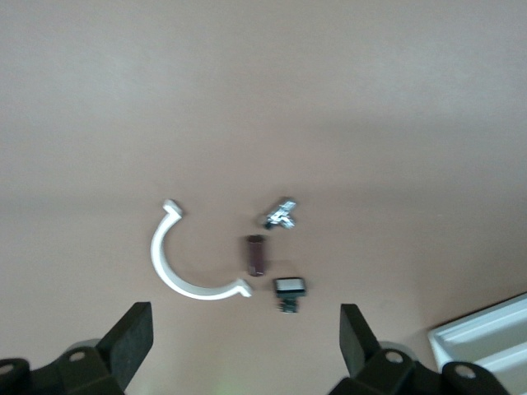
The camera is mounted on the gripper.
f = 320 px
Suppose you drive the end effector forward by 20 cm. Would you still come up short of the white curved bracket? Format: JSON -> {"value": true}
Which direction and how far sideways to align the fingertips with the white curved bracket in cm? Format: JSON Count right as positive. -> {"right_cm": -13.9}
